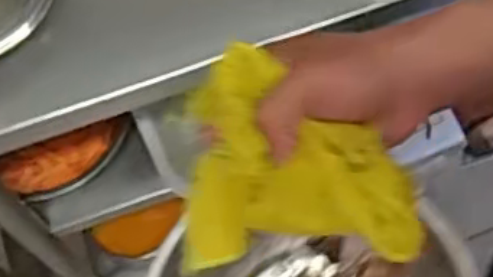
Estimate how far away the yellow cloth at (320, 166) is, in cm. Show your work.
Edges: (184, 215), (421, 215)
Actual span: about 12.8 cm
Span in pixels = 421 - 184 = 237 px
Focal length: about 830 px
Depth = focal length * actual span / span in pixels = 830 * 12.8 / 237 = 44.8 cm
